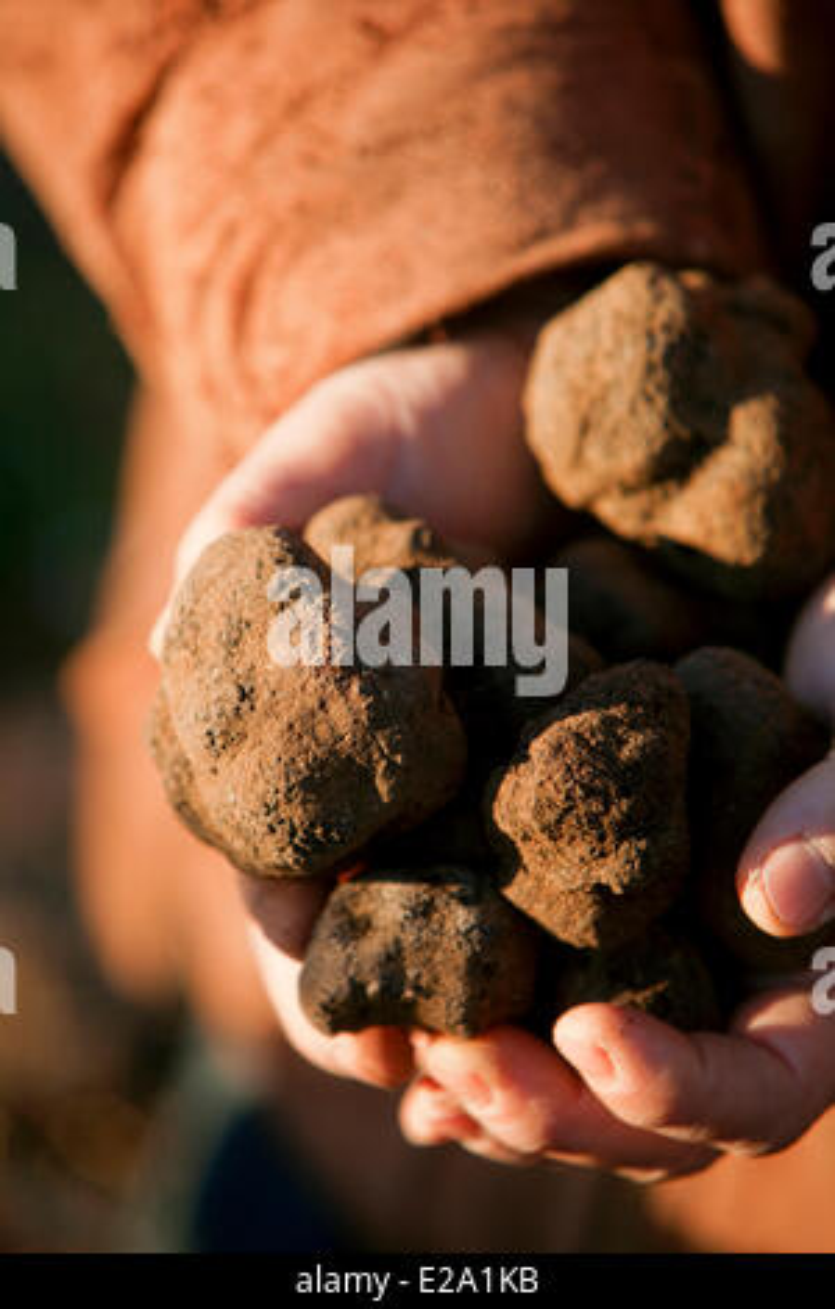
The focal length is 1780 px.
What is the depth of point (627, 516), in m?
0.39
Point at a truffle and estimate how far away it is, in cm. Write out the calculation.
Position in the image: (290, 719)
Edge pixels: (187, 577), (374, 834)
Apparent size = √((374 − 187)² + (834 − 577)²) = 318 px
Actual size ≈ 5.7 cm
Distance = focal length × actual size / apparent size = 1780 × 5.7 / 318 = 31.9 cm
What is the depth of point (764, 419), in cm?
37.7
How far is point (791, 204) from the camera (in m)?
0.45
